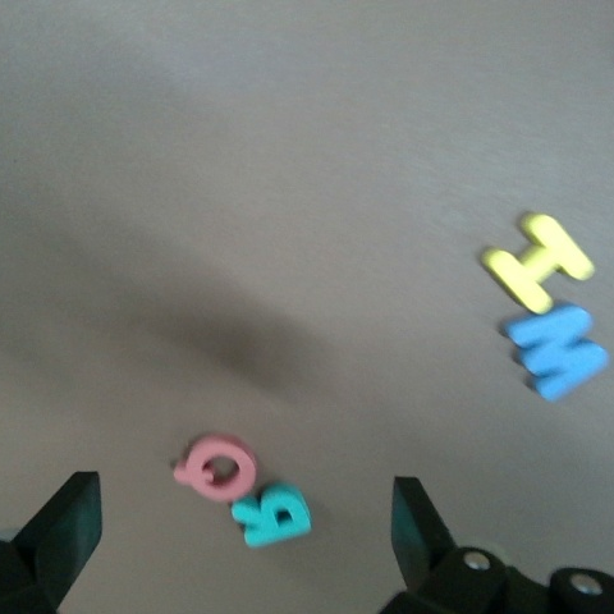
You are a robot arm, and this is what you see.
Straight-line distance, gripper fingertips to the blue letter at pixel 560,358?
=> The blue letter at pixel 560,358 is 0.144 m away.
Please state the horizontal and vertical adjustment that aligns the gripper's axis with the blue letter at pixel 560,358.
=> Go 0.130 m right and 0.038 m up.
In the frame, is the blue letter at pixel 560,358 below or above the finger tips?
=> The blue letter at pixel 560,358 appears above the finger tips in the frame.
